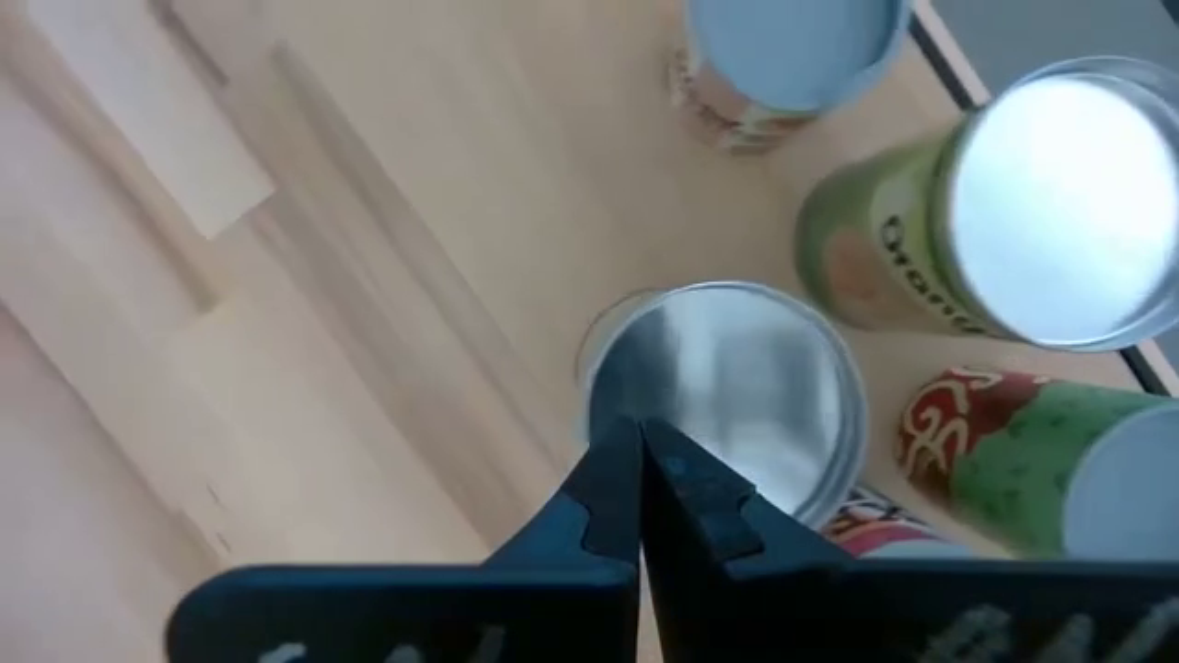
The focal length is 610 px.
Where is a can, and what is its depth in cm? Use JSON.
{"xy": [968, 238], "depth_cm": 13.8}
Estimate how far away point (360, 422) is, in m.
0.285
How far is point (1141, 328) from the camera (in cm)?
14.0
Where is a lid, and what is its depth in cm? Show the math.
Pixel: (726, 360)
Opposite edges: (614, 338), (865, 436)
Size in pixels = √((865 - 614)² + (436 - 338)²) = 269 px
True size ≈ 6.3 cm
Depth = focal length · true size / size in pixels = 610 · 6.3 / 269 = 14.3 cm
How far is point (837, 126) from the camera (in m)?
0.234
